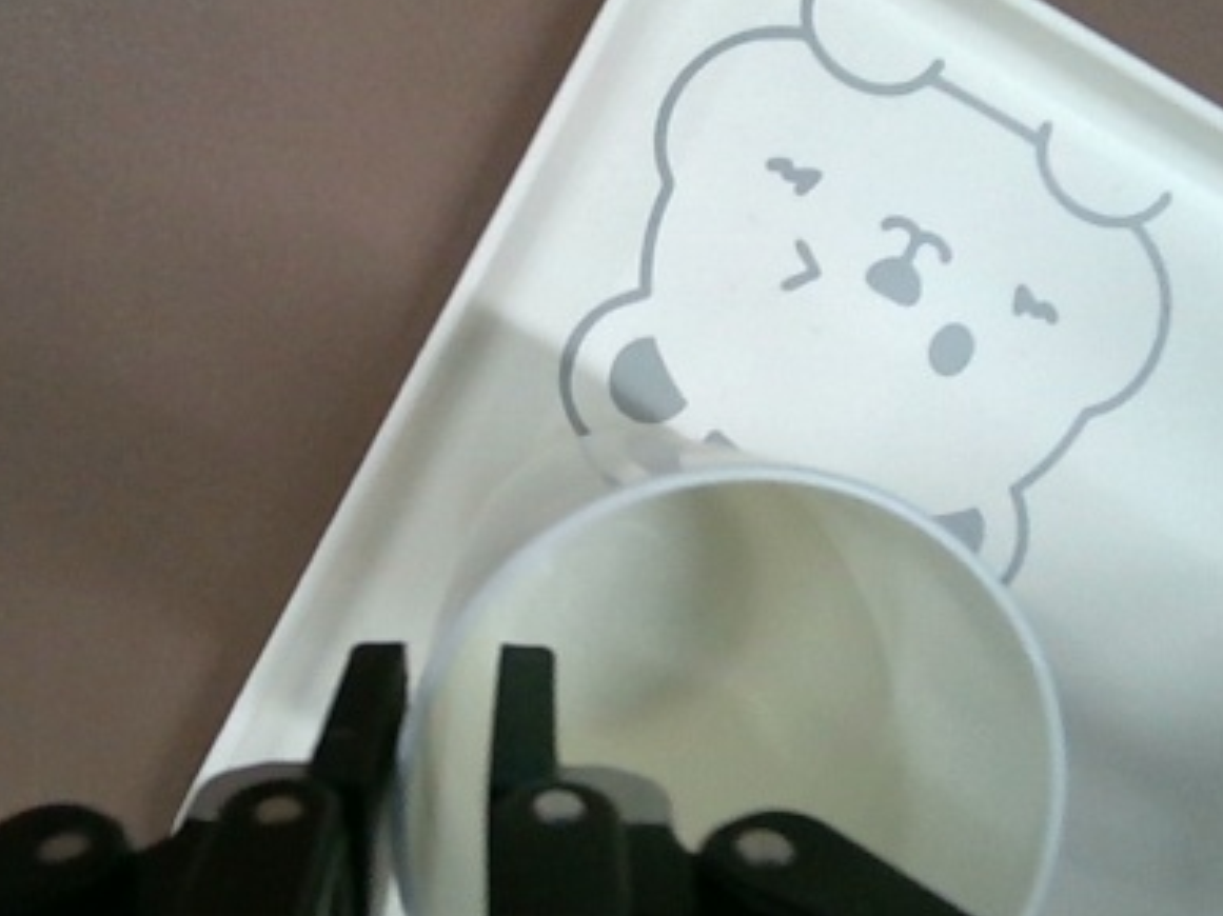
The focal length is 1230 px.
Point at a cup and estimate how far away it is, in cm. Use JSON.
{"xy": [778, 639], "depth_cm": 20.3}
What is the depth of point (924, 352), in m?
0.220
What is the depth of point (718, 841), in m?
0.113
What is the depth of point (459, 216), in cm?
21.4
